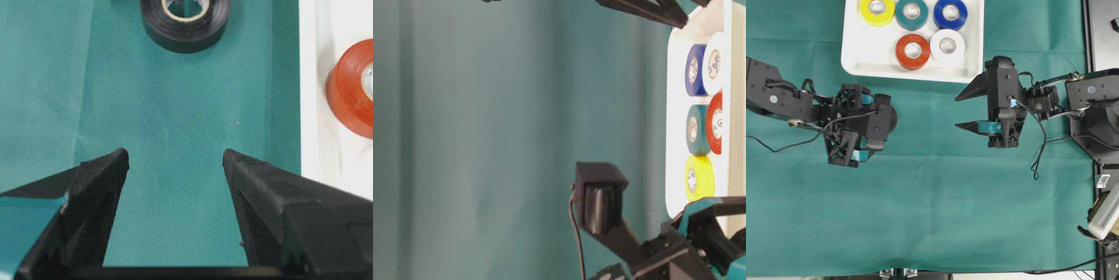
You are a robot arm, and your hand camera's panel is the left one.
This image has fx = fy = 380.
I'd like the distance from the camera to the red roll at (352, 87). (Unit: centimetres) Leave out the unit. 26.9
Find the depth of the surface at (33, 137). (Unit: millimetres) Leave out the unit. 278
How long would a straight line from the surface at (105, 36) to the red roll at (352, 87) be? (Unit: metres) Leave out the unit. 0.191
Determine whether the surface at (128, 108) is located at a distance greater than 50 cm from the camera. no
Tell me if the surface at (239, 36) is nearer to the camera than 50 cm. yes
